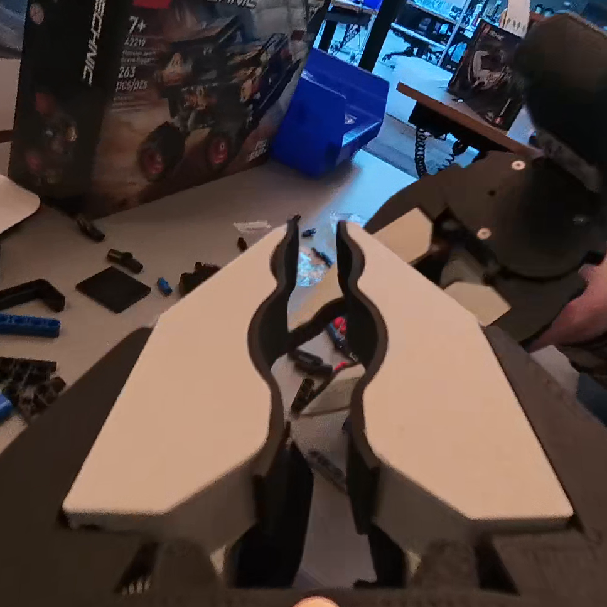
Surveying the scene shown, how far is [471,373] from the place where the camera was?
0.08 m

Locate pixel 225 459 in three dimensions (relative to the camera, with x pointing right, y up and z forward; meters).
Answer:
(-0.011, -0.021, 0.072)

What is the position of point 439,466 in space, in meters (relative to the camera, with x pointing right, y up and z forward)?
(0.019, -0.022, 0.070)

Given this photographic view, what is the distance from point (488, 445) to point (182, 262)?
0.33m

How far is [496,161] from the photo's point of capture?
24.2cm

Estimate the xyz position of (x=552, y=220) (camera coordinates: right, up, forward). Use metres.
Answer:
(0.113, 0.038, 0.222)

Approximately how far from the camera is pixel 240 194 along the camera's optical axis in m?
0.49

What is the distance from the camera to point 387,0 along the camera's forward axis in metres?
1.44

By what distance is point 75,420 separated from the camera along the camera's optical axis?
0.08 metres

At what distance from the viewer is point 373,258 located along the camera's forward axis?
113 millimetres

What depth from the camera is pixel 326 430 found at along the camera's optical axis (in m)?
0.29

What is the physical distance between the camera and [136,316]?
1.035ft

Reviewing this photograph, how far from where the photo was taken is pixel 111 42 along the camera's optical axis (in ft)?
0.97
